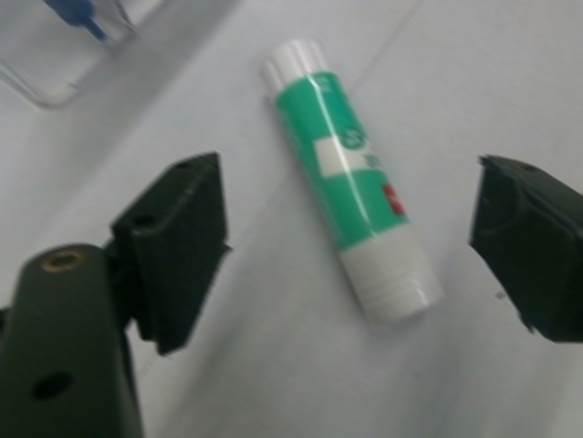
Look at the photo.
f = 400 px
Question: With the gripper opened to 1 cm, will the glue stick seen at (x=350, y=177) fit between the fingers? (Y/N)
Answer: N.

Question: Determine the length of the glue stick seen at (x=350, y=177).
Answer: 10 cm.

